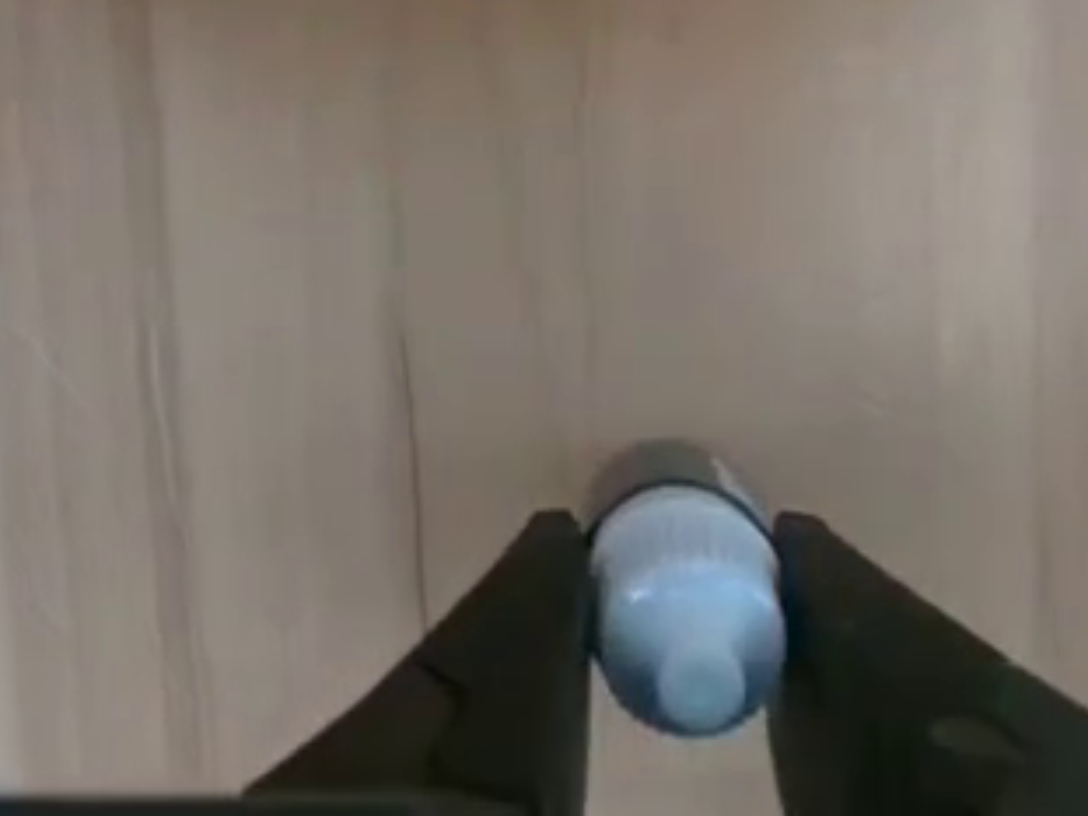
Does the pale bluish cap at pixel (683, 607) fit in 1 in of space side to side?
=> Yes
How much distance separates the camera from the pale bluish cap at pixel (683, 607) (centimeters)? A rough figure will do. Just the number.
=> 8
